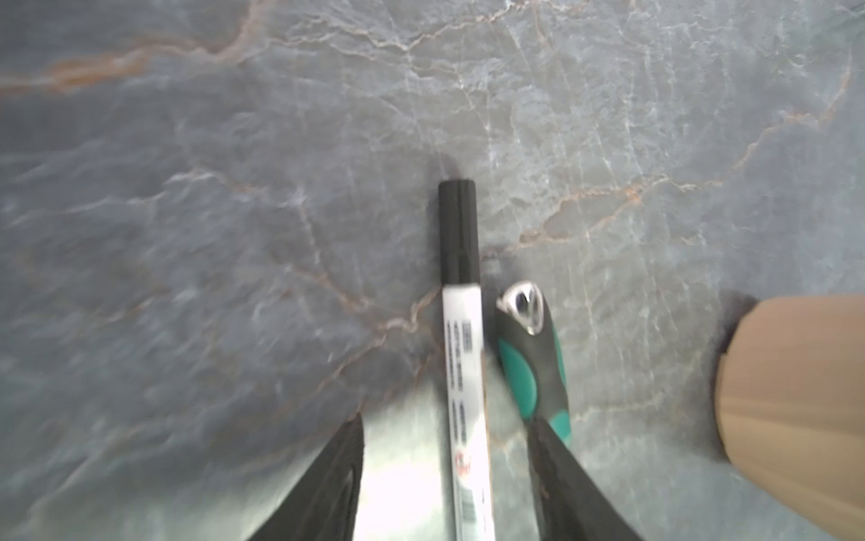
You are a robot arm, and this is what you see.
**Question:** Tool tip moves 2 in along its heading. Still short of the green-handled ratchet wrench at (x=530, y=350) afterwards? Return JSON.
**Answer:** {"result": false}

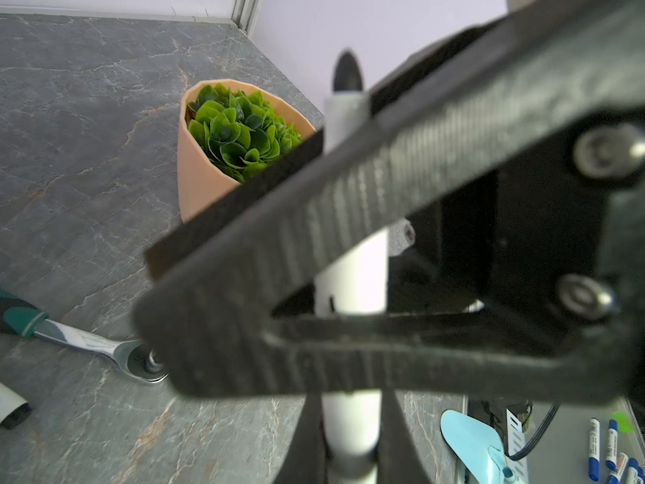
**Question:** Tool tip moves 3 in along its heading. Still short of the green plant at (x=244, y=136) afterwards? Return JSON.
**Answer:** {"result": true}

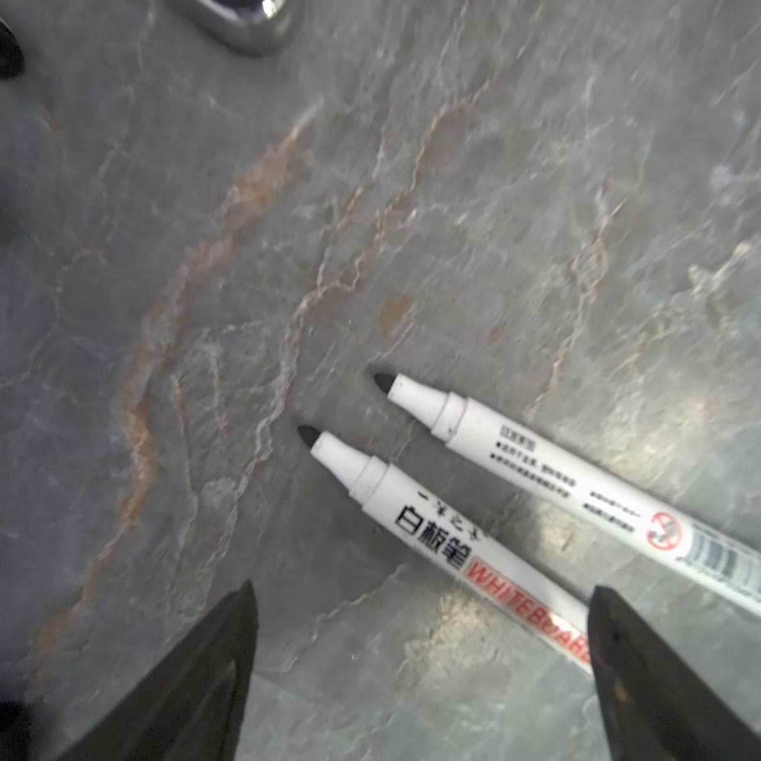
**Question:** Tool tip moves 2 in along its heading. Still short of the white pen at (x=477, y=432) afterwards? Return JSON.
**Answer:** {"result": false}

